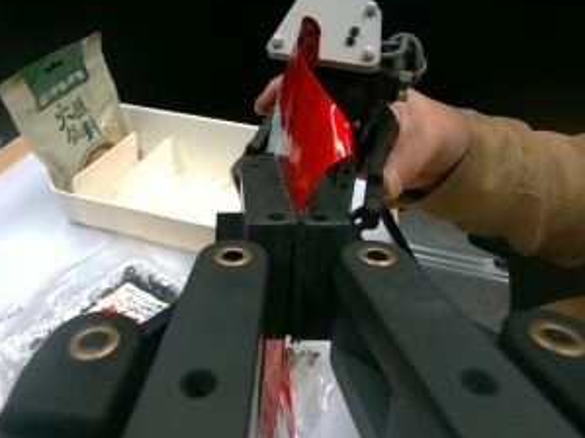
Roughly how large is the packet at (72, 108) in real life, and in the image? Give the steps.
Real size ≈ 12.3 cm
Edge pixels: (45, 58), (99, 157)
Apparent size = √((99 − 45)² + (157 − 58)²) = 113 px
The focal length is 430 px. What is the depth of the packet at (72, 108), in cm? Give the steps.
Depth = focal length × real size ÷ apparent size = 430 × 12.3 ÷ 113 = 46.8 cm
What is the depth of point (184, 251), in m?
0.453
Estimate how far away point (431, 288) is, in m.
0.069
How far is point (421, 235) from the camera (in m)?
1.561
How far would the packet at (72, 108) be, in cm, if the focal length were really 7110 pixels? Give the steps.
Depth = focal length × real size ÷ apparent size = 7110 × 12.3 ÷ 113 = 773.9 cm
